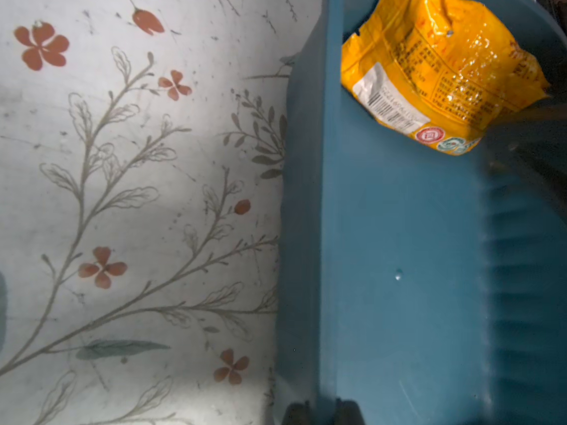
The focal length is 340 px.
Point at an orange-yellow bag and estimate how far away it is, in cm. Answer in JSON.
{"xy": [436, 68], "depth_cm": 15.7}
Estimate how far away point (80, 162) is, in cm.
12.3
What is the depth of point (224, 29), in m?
0.154
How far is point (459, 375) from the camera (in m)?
0.187
